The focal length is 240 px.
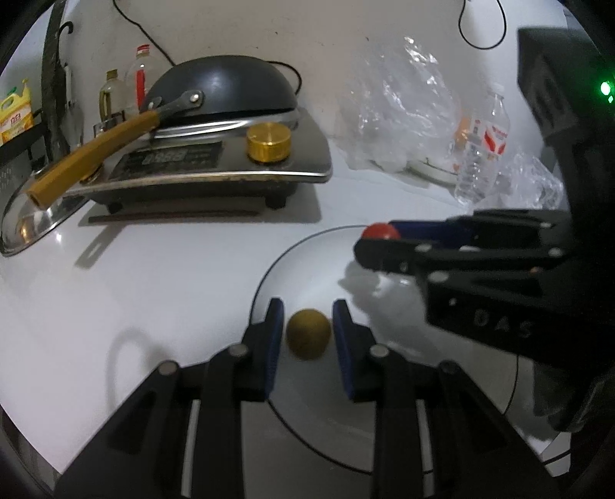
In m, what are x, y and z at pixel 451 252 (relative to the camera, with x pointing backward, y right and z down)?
(-0.080, 0.057, 0.002)

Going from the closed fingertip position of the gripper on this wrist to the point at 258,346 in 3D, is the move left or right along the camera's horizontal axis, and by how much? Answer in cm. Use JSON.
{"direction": "left", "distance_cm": 1.8}

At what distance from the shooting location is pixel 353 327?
0.095m

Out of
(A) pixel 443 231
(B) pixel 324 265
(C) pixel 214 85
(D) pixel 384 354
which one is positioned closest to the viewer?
(D) pixel 384 354

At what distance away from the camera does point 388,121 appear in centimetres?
31.5

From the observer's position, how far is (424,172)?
0.387m

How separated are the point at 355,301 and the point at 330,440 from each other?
0.097 meters

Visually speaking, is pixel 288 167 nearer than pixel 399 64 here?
Yes

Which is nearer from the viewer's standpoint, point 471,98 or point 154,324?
point 154,324

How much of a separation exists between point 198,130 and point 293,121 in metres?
0.133

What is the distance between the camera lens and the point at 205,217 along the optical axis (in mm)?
239

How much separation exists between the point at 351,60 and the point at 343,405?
657mm

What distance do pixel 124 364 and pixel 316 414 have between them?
12.4 cm

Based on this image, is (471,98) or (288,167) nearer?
(288,167)

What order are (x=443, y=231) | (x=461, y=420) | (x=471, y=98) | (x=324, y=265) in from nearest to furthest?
(x=461, y=420), (x=443, y=231), (x=324, y=265), (x=471, y=98)

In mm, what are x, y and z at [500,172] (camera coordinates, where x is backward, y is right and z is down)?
(-282, 331, -129)

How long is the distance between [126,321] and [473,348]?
253 mm

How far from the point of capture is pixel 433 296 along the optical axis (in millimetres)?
64

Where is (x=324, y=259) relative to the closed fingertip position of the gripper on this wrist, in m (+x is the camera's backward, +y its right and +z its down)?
(-0.041, 0.014, -0.026)

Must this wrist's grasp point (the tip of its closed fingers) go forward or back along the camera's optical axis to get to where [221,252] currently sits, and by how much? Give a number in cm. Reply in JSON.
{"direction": "forward", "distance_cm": 6.8}

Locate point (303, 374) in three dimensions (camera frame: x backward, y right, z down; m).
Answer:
(-0.114, -0.001, 0.068)

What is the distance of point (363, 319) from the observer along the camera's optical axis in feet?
0.487

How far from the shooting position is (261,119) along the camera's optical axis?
261 millimetres

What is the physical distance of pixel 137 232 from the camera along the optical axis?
211mm

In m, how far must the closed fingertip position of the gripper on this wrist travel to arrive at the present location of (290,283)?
0.023

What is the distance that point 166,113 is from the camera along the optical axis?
8.58 inches
